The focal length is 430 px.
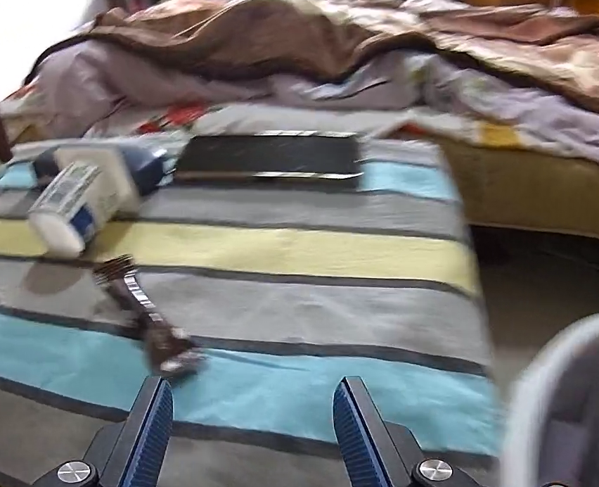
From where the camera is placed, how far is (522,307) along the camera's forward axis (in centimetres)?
90.8

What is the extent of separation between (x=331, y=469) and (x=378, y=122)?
2.159 ft

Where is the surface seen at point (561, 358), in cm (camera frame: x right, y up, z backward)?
(14.1, -5.6, -19.4)

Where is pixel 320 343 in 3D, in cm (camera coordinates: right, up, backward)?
(1.1, -4.9, -21.0)

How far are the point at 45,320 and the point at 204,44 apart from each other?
28.51 inches

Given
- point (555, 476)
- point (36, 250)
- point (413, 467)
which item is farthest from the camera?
point (36, 250)

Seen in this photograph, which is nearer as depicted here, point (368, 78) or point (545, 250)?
point (368, 78)

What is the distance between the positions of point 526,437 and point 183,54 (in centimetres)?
82.8

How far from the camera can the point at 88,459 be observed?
76mm

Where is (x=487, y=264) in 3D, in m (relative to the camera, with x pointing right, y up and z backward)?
(0.475, -0.044, -1.021)

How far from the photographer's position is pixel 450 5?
4.839ft

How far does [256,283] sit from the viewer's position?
247 millimetres

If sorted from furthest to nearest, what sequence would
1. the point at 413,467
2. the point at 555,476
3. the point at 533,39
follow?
the point at 533,39 → the point at 555,476 → the point at 413,467

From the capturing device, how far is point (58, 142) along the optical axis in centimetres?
42.3

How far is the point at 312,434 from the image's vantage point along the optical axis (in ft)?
0.558

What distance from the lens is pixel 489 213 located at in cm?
75.6

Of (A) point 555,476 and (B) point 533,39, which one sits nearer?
(A) point 555,476

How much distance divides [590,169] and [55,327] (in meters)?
0.857

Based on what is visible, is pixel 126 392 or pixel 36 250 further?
pixel 36 250

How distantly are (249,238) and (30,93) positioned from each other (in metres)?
0.864

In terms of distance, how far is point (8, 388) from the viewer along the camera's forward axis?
18.5 cm

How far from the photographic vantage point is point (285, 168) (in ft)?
1.130

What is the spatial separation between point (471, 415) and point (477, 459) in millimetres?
22
